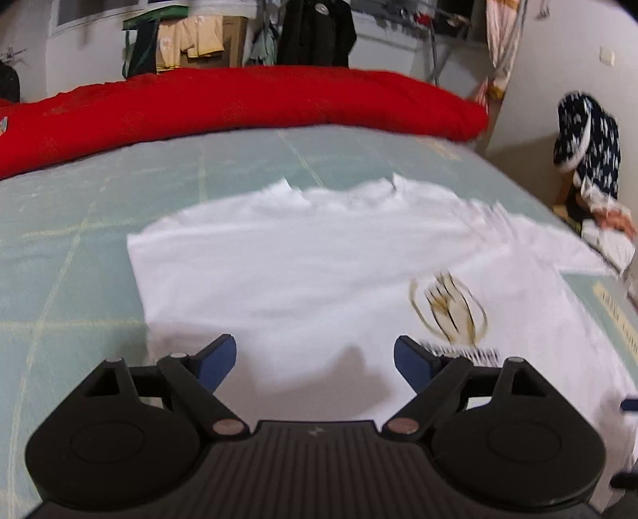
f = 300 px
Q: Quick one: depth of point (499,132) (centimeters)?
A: 148.3 centimeters, roughly.
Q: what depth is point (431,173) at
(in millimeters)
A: 498 millimeters from the camera.
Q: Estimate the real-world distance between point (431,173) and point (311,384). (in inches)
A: The distance is about 18.2 inches.
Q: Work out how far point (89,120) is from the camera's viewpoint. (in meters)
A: 0.390 meters, roughly.
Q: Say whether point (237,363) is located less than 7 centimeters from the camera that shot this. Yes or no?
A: no
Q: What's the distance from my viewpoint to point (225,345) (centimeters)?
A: About 12.2 centimeters from the camera.
